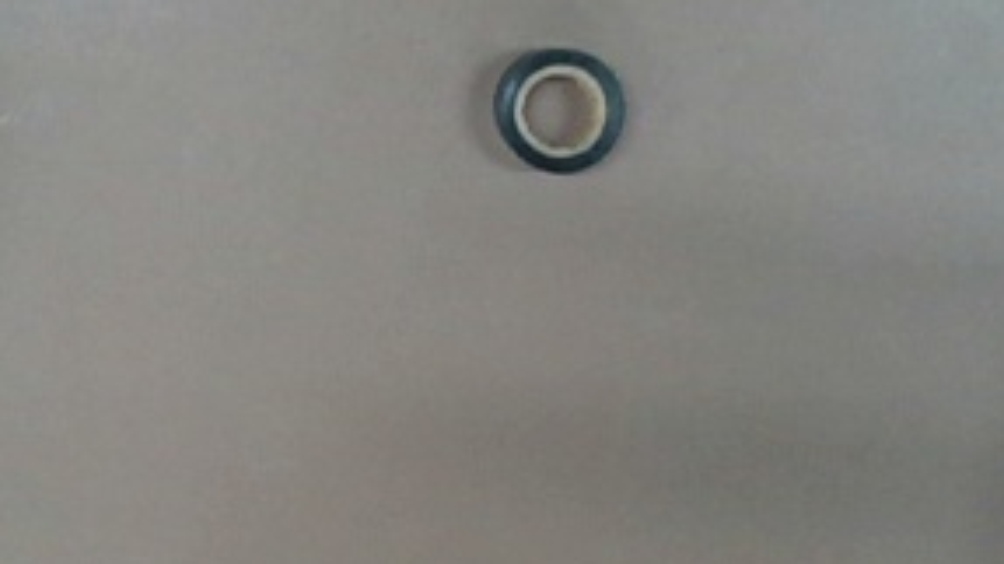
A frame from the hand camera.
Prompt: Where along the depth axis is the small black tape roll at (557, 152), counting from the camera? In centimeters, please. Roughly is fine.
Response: 58 cm

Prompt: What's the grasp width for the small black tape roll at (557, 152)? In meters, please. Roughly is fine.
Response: 0.06 m

